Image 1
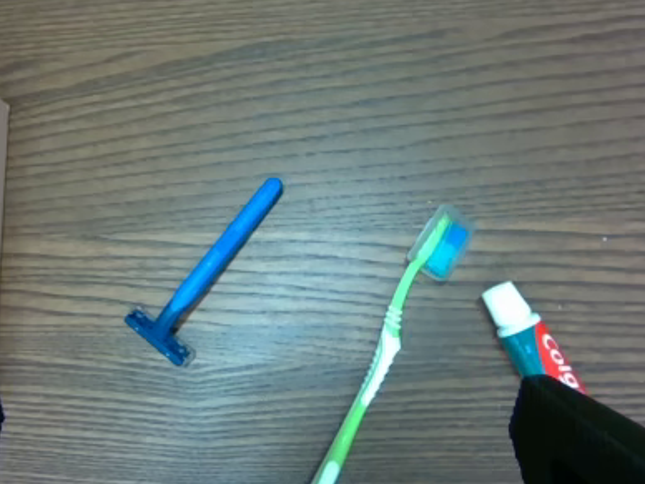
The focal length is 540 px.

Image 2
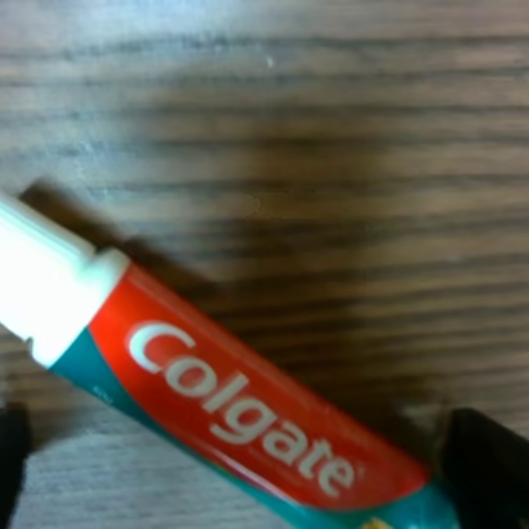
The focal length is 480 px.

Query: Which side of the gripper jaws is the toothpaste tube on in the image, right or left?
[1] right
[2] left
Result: 2
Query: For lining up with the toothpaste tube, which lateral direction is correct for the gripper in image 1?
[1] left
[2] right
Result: 2
